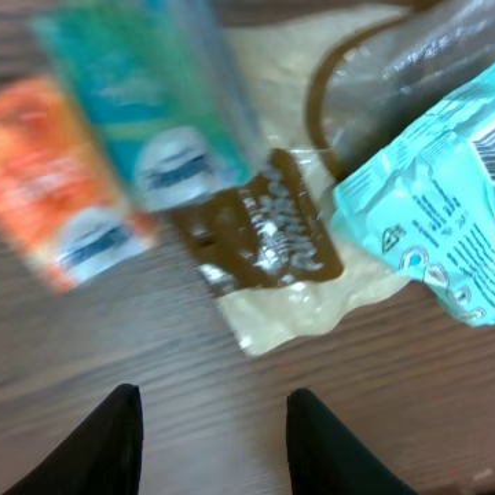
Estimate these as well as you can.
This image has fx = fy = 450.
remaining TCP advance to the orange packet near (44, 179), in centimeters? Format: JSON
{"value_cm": 7.8}
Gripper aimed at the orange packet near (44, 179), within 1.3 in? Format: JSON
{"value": false}
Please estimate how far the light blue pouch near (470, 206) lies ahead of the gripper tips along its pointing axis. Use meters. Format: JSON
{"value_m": 0.082}
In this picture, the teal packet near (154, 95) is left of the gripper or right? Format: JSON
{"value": "left"}
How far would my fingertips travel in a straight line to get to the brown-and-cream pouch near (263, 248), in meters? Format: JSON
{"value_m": 0.103}
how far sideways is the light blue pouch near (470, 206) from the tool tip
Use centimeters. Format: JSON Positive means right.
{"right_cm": 9.2}
